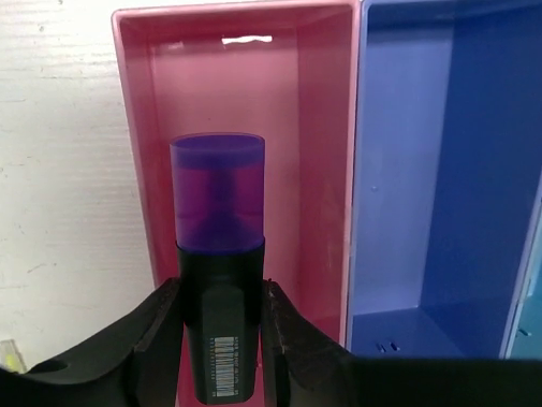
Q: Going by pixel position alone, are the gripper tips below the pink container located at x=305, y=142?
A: yep
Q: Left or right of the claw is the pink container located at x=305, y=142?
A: right
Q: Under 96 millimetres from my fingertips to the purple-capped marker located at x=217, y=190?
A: yep
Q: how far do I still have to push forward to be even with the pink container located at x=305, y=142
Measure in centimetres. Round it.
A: about 8 centimetres
